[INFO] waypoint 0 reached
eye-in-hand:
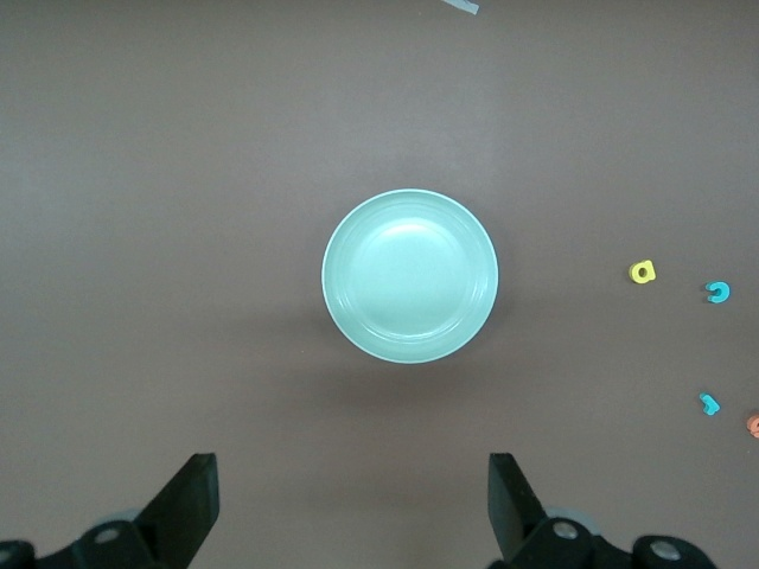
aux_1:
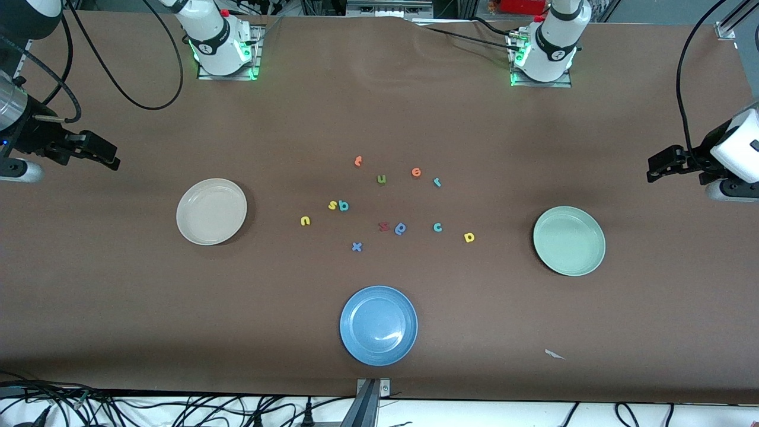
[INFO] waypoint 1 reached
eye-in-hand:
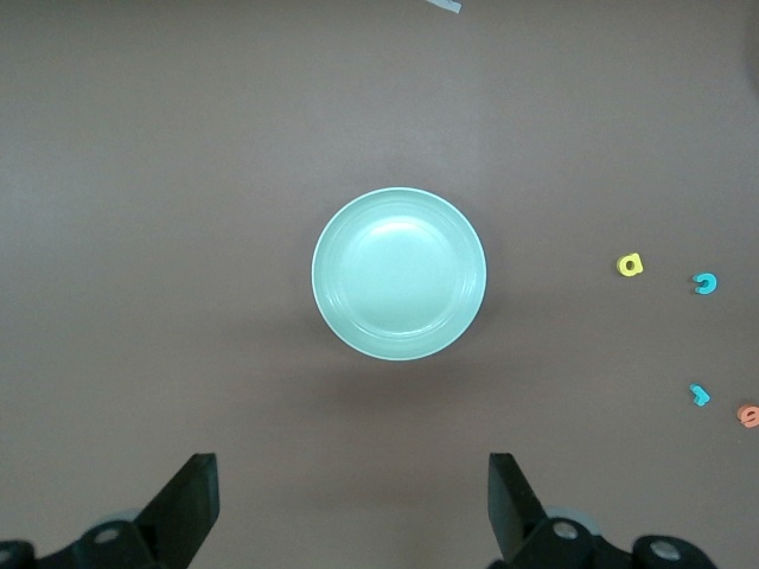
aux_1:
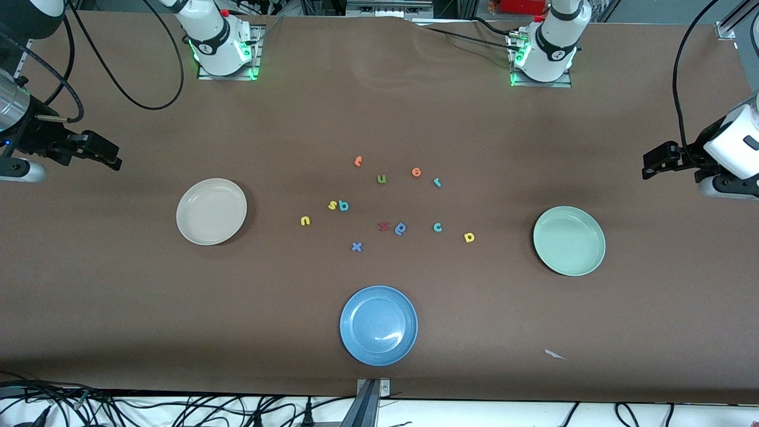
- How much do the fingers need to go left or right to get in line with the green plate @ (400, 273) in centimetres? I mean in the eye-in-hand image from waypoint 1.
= right by 2.9
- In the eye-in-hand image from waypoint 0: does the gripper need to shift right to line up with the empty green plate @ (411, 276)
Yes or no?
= Yes
